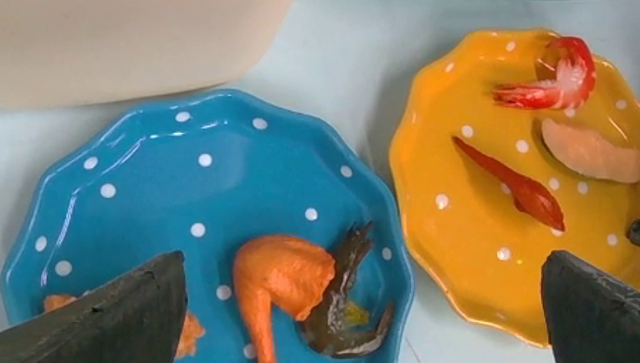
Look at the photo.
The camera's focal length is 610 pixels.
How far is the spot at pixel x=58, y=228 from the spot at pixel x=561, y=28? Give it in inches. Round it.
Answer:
13 in.
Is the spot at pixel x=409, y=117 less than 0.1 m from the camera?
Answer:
No.
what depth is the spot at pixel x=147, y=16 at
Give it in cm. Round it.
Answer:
22 cm.
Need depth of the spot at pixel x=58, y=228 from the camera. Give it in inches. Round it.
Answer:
12 in.
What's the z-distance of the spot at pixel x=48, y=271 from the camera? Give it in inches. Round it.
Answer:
12 in.
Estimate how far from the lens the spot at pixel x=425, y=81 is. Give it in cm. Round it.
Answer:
36 cm.
